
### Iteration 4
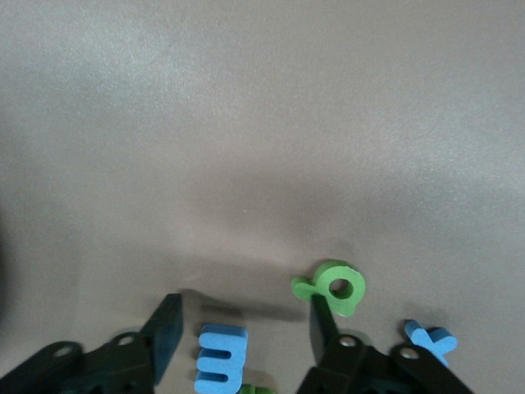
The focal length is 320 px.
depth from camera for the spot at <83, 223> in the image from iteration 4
Around 153mm.

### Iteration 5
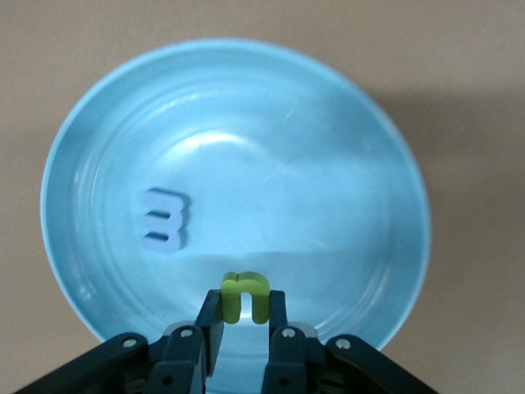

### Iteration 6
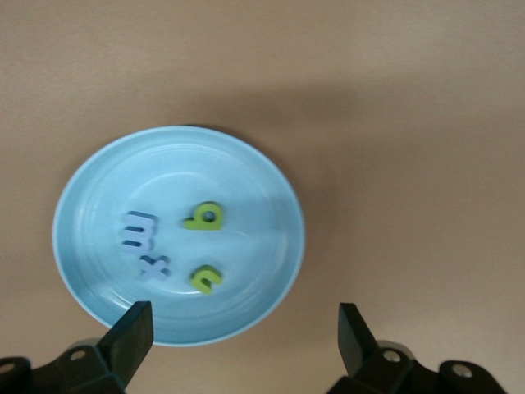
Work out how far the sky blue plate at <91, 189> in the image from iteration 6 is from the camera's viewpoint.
Around 248mm.

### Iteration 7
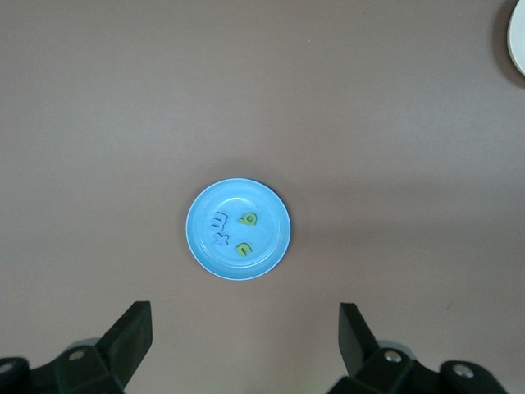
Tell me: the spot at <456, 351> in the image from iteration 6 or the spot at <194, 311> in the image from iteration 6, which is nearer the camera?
The spot at <194, 311> in the image from iteration 6.
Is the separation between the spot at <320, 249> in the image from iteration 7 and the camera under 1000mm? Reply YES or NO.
YES.
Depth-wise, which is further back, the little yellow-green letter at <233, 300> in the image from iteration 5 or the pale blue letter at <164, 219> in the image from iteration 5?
The pale blue letter.
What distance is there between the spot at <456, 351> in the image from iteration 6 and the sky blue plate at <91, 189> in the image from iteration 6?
Around 445mm.
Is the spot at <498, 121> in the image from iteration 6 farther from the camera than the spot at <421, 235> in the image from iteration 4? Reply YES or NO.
YES.
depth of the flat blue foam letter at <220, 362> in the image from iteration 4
Around 160mm.
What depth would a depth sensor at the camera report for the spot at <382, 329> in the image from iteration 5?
Around 169mm.
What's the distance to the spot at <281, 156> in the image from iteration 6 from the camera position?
Around 277mm.
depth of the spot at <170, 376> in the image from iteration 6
Around 334mm.
